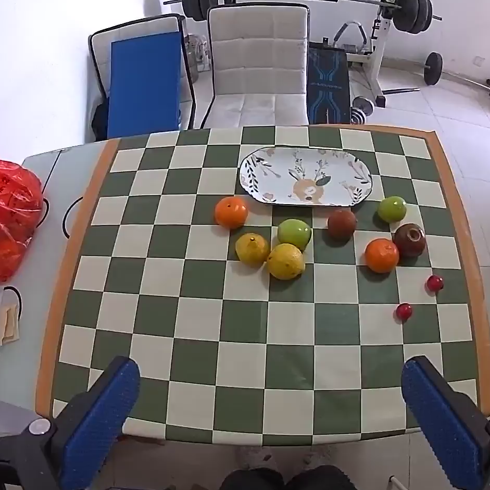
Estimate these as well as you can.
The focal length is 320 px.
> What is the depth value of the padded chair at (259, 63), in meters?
1.119 meters.
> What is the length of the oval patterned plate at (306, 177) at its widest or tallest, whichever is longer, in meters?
0.278 meters.
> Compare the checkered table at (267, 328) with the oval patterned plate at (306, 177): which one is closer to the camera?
The checkered table.
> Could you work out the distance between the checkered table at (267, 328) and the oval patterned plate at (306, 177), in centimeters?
32.3 centimeters.
